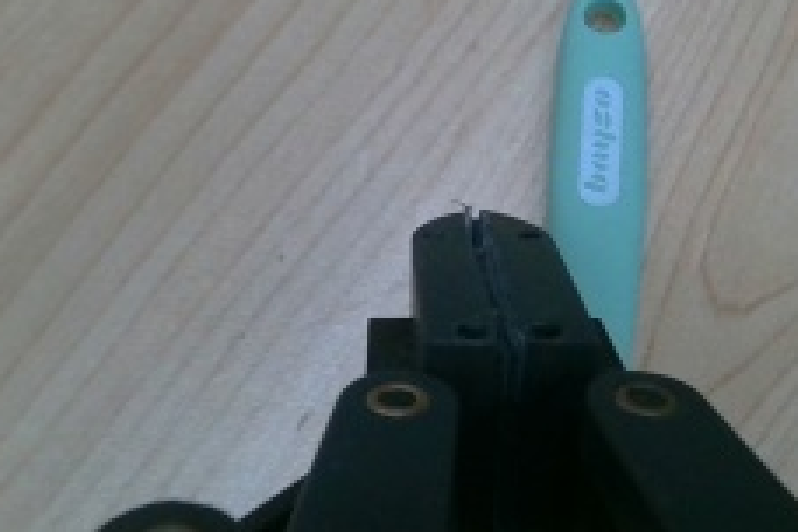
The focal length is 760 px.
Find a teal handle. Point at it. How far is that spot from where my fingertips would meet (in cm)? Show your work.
Where the fingertips would meet: at (464, 278), depth ≈ 11.2 cm
Teal handle: at (600, 127), depth ≈ 13.4 cm
Forward = object depth - fingertip depth = 13.4 - 11.2 = 2.2 cm
Right of the fingertips ≈ 2.6 cm
Down from the fingertips ≈ -2.5 cm
Straight-line distance = √(forward² + right² + down²) = √(2.2² + 2.6² + (-2.5)²) = 4.2 cm
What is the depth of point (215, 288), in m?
0.140
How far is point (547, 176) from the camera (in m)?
0.139
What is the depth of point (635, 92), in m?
0.136
